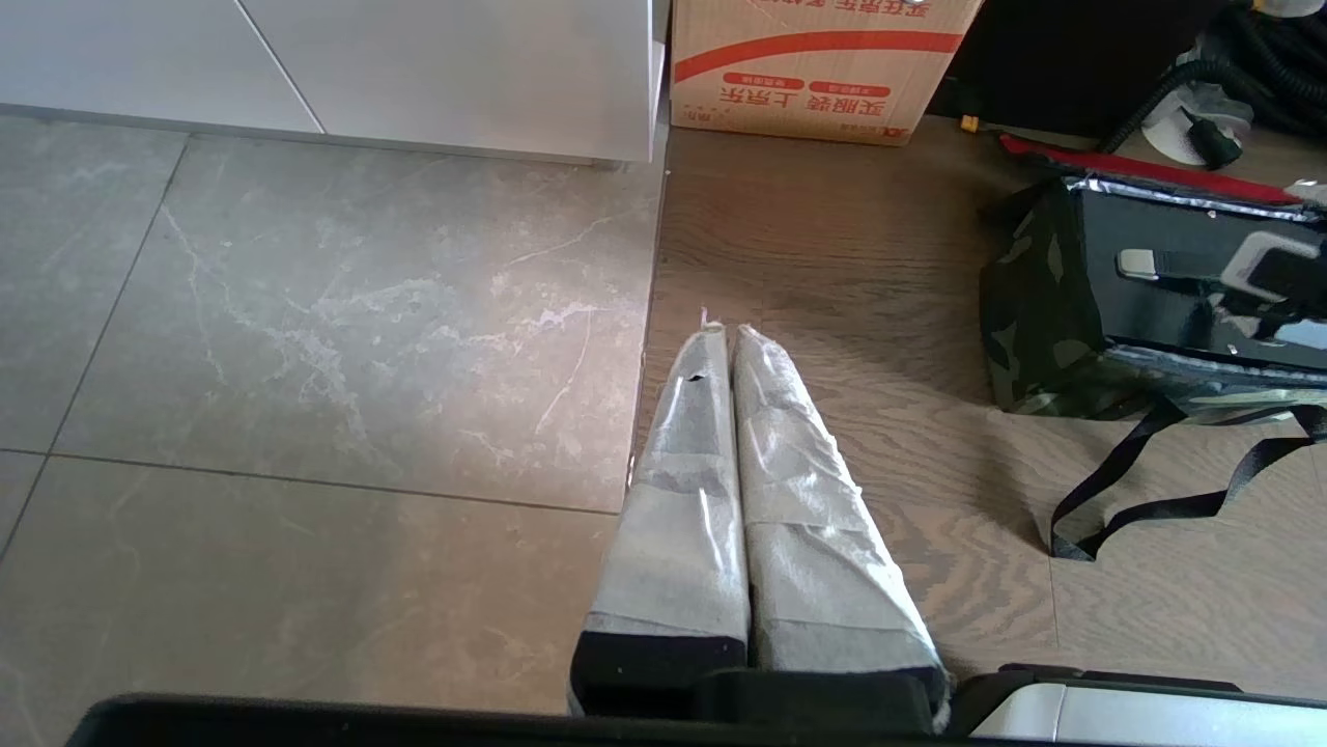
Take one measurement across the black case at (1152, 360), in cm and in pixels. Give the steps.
Real size ≈ 34.1 cm
Edge pixels: (1152, 185), (1152, 520)
Size in pixels = 520 - 185 = 335 px
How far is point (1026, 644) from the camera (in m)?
0.649
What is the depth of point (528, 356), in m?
0.741
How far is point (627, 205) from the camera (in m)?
0.814
